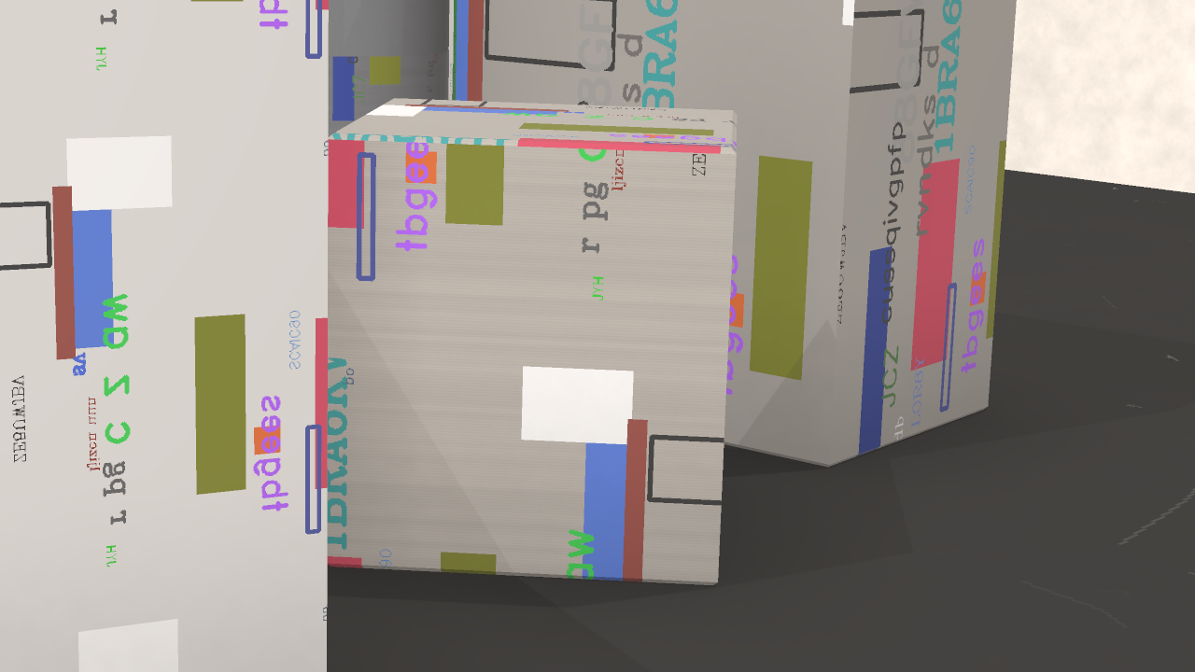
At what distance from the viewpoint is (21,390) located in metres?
0.243

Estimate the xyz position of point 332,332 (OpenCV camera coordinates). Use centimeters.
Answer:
(-4.3, -0.1, 33.6)

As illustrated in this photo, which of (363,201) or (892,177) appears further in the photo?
(892,177)

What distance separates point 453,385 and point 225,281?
0.290ft

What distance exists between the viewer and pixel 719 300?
331 millimetres

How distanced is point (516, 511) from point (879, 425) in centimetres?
11.3

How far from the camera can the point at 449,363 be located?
0.336m

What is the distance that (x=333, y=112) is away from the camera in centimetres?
44.6

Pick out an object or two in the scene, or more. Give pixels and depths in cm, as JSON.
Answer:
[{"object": "box", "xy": [529, 339], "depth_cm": 33.4}]

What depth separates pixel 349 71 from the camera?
445 mm

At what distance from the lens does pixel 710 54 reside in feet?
1.367

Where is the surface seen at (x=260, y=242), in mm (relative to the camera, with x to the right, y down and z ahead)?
(-41, -11, 253)

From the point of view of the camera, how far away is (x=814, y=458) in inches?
16.36

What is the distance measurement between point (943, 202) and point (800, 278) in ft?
0.141

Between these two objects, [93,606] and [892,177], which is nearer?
[93,606]

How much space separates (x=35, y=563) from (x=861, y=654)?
0.126 m

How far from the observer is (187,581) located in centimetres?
25.7

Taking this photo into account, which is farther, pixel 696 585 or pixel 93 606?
pixel 696 585
